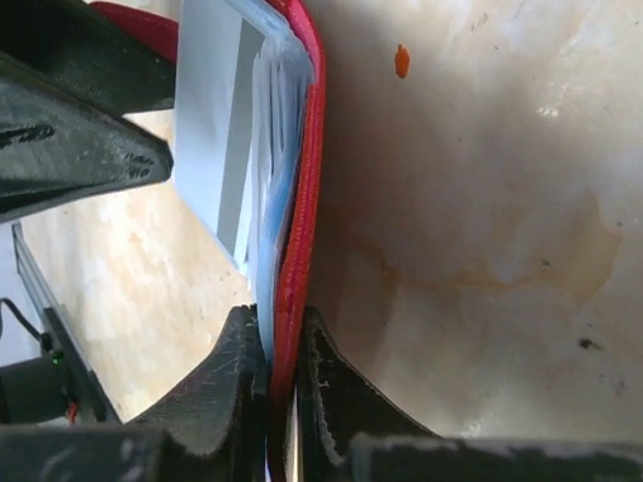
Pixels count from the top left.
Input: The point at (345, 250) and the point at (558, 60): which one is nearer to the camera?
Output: the point at (558, 60)
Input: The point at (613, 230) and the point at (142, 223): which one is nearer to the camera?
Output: the point at (613, 230)
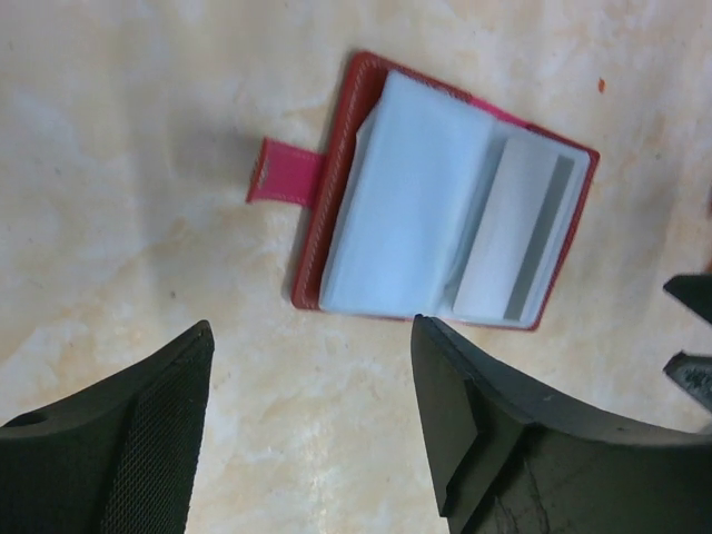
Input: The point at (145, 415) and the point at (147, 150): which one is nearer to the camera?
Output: the point at (145, 415)
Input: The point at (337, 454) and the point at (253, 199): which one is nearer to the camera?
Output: the point at (253, 199)
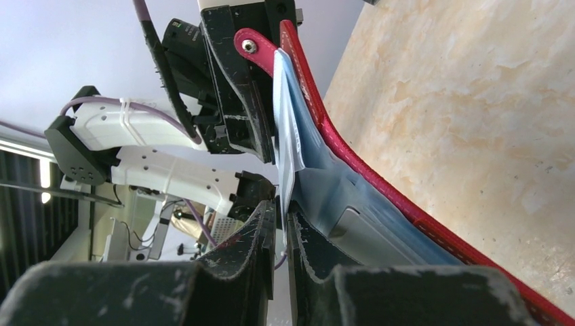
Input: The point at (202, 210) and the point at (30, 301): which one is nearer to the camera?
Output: the point at (30, 301)
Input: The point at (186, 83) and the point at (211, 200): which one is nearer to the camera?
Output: the point at (186, 83)
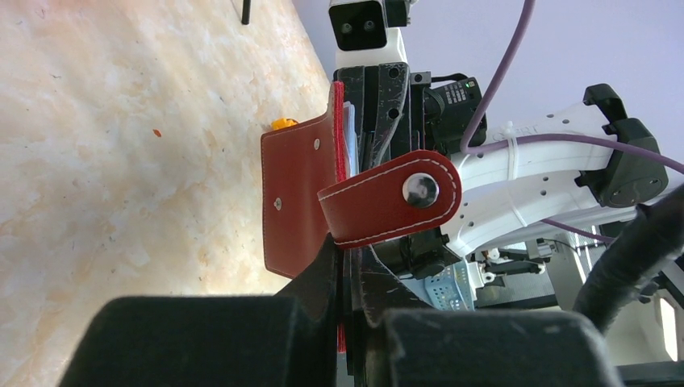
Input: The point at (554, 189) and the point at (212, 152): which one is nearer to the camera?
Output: the point at (212, 152)
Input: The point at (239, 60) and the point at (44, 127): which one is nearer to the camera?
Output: the point at (44, 127)
